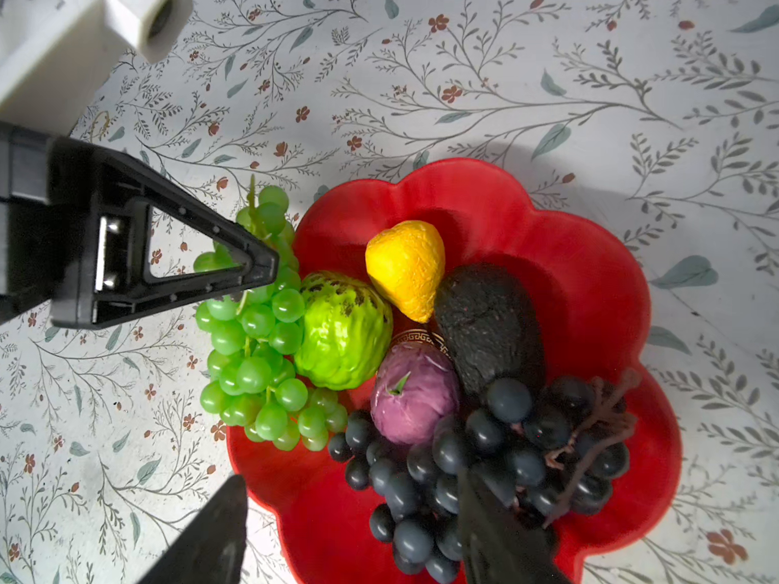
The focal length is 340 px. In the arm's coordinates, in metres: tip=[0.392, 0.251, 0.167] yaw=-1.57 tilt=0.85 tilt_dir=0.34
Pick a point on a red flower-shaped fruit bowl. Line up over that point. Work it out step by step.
Red flower-shaped fruit bowl: pixel (574, 266)
Where the gripper would land: (412, 461)
Gap right in the image ≈ 0.092 m
Gap up in the image ≈ 0.094 m
Image right, in the arm's axes = (cos(yaw), sin(yaw)) = (cos(-1.57), sin(-1.57)) = (0.001, -1.000)
Image up, in the arm's axes = (-sin(yaw), cos(yaw)) = (1.000, 0.001)
Move = gap right × image right + gap up × image up = 0.092 × (0.001, -1.000) + 0.094 × (1.000, 0.001) = (0.094, -0.092) m
Goal = tip + move = (0.392, 0.251) + (0.094, -0.092) = (0.486, 0.159) m
Distance to move = √(0.094² + (-0.092)²) = 0.132 m
Already lined up (within 0.02 m)? 0.132 ≥ 0.02, so no
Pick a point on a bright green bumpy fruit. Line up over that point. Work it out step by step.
Bright green bumpy fruit: pixel (347, 317)
Where the gripper would land: (412, 461)
Gap right in the image ≈ -0.034 m
Gap up in the image ≈ 0.072 m
Image right, in the arm's axes = (cos(yaw), sin(yaw)) = (cos(-1.57), sin(-1.57)) = (0.001, -1.000)
Image up, in the arm's axes = (-sin(yaw), cos(yaw)) = (1.000, 0.001)
Move = gap right × image right + gap up × image up = -0.034 × (0.001, -1.000) + 0.072 × (1.000, 0.001) = (0.072, 0.034) m
Goal = tip + move = (0.392, 0.251) + (0.072, 0.034) = (0.464, 0.285) m
Distance to move = √(0.072² + 0.034²) = 0.080 m
Already lined up (within 0.02 m)? 0.080 ≥ 0.02, so no
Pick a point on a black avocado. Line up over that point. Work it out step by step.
Black avocado: pixel (482, 307)
Where the gripper would land: (412, 461)
Gap right in the image ≈ 0.041 m
Gap up in the image ≈ 0.073 m
Image right, in the arm's axes = (cos(yaw), sin(yaw)) = (cos(-1.57), sin(-1.57)) = (0.001, -1.000)
Image up, in the arm's axes = (-sin(yaw), cos(yaw)) = (1.000, 0.001)
Move = gap right × image right + gap up × image up = 0.041 × (0.001, -1.000) + 0.073 × (1.000, 0.001) = (0.073, -0.041) m
Goal = tip + move = (0.392, 0.251) + (0.073, -0.041) = (0.465, 0.210) m
Distance to move = √(0.073² + (-0.041)²) = 0.084 m
Already lined up (within 0.02 m)? 0.084 ≥ 0.02, so no
